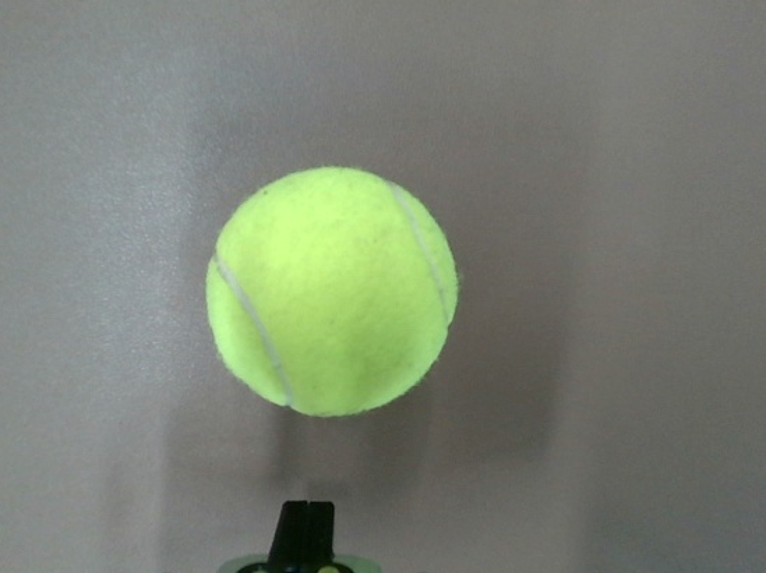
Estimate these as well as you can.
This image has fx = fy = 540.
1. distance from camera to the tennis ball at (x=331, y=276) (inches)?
4.7in
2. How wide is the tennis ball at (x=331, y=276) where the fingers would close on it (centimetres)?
6.1cm
